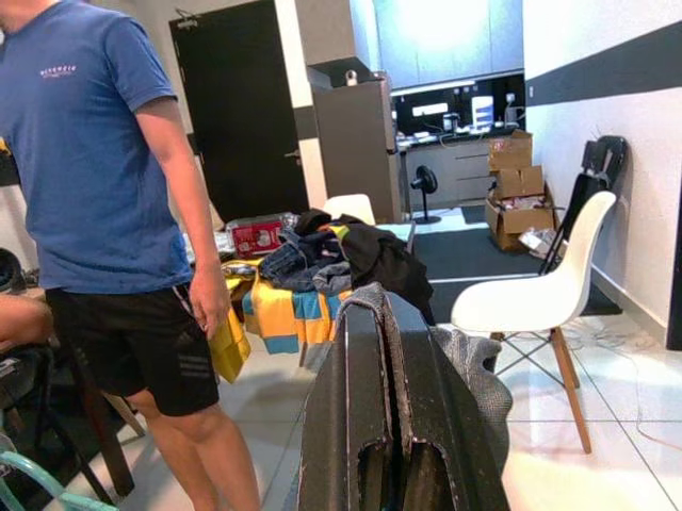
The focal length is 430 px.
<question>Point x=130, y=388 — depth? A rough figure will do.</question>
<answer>91 centimetres.</answer>
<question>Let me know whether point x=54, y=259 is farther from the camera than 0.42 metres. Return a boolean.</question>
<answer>True</answer>
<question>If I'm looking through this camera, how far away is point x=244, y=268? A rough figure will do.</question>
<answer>119 centimetres.</answer>
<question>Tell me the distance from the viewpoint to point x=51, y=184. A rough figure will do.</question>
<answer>75 centimetres.</answer>
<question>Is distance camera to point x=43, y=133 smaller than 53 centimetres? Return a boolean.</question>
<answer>False</answer>
